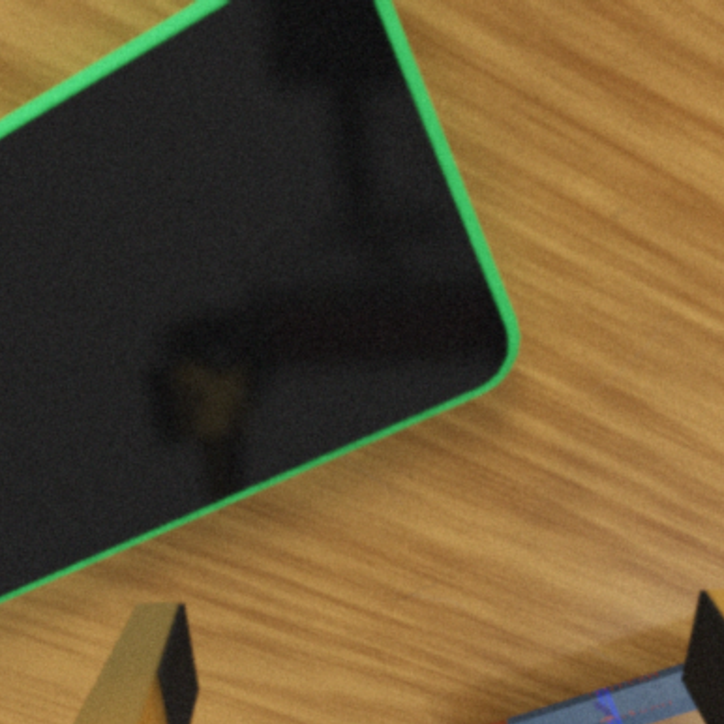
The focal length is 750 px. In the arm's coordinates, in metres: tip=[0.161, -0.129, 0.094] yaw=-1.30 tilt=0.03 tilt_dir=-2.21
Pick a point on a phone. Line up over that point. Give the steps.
Phone: at (111, 317)
Spot straight below the gripper: (414, 509)
Gap right in the image ≈ -0.048 m
Gap up in the image ≈ 0.042 m
Image right, in the arm's axes = (cos(yaw), sin(yaw)) = (cos(-1.30), sin(-1.30)) = (0.267, -0.964)
Image up, in the arm's axes = (-sin(yaw), cos(yaw)) = (0.964, 0.267)
Move = gap right × image right + gap up × image up = -0.048 × (0.267, -0.964) + 0.042 × (0.964, 0.267) = (0.028, 0.057) m
New position = tip + move = (0.161, -0.129) + (0.028, 0.057) = (0.189, -0.072) m
Distance to move = √(0.028² + 0.057²) = 0.064 m
Lined up to begin with (within 0.02 m)? 0.064 ≥ 0.02, so no
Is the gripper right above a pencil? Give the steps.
Pencil: at (670, 696)
Spot straight below the gripper: (414, 509)
Gap right in the image ≈ 0.051 m
Gap up in the image ≈ -0.043 m
Image right, in the arm's axes = (cos(yaw), sin(yaw)) = (cos(-1.30), sin(-1.30)) = (0.267, -0.964)
Image up, in the arm's axes = (-sin(yaw), cos(yaw)) = (0.964, 0.267)
Move = gap right × image right + gap up × image up = 0.051 × (0.267, -0.964) + (-0.043) × (0.964, 0.267) = (-0.028, -0.061) m
New position = tip + move = (0.161, -0.129) + (-0.028, -0.061) = (0.133, -0.190) m
Distance to move = √((-0.028)² + (-0.061)²) = 0.067 m
Lined up (within 0.02 m)? 0.067 ≥ 0.02, so no
